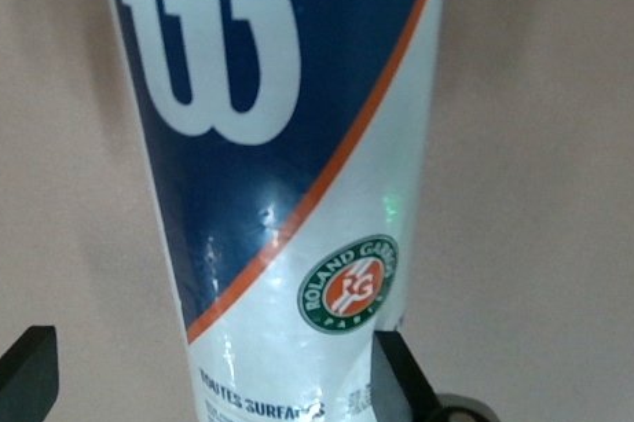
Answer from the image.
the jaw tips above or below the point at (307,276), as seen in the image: Below.
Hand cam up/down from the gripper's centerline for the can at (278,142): Up.
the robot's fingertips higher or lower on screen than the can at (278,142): Lower.
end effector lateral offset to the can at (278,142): 1.6 cm right.
